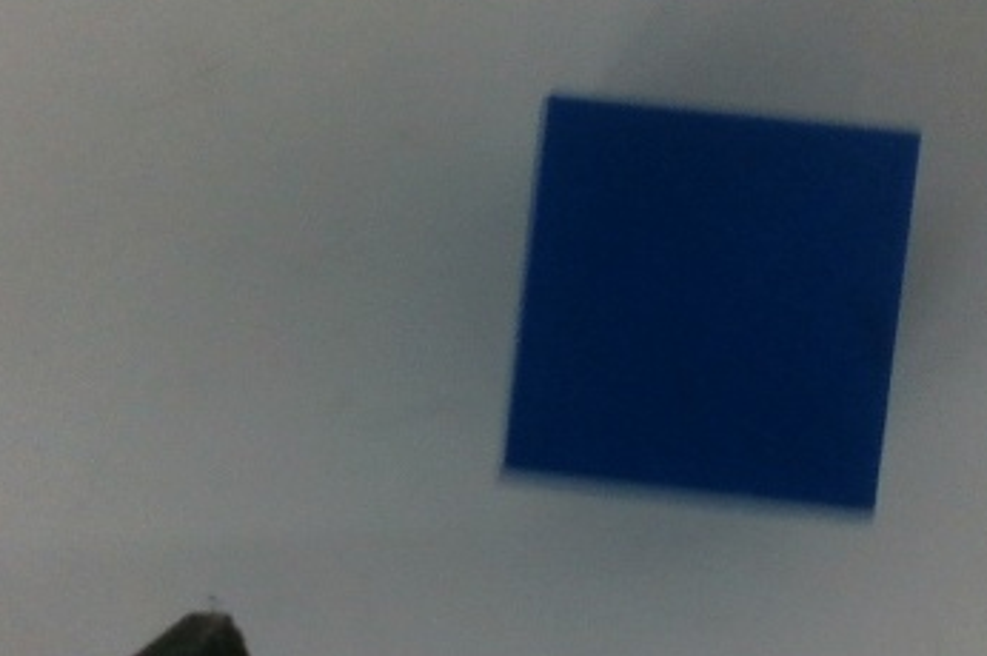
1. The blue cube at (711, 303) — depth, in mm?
It's about 166 mm away.
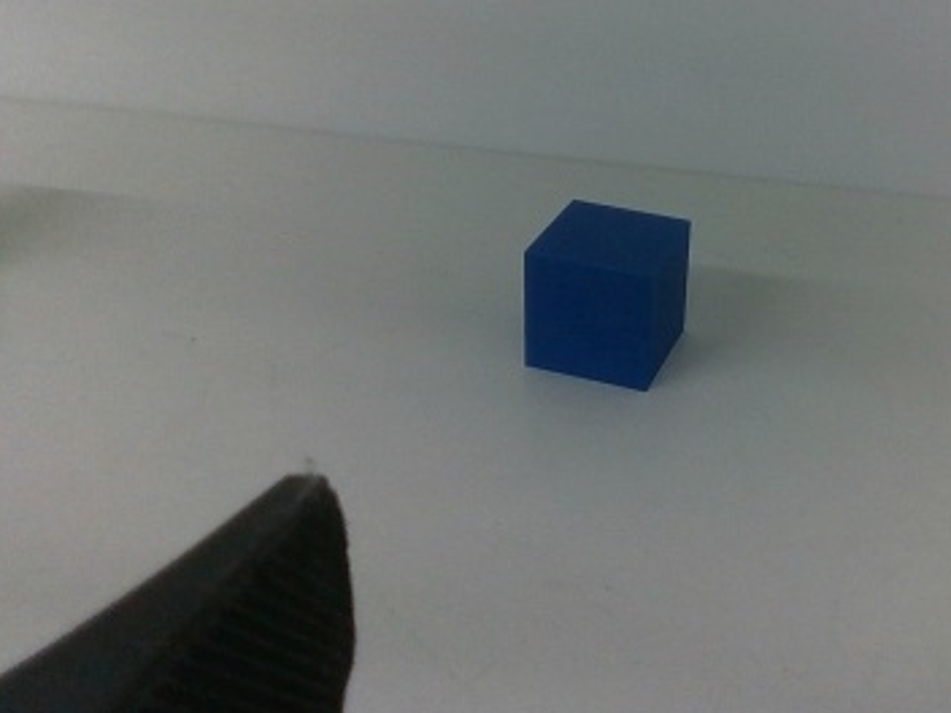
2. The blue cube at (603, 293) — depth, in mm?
It's about 447 mm away.
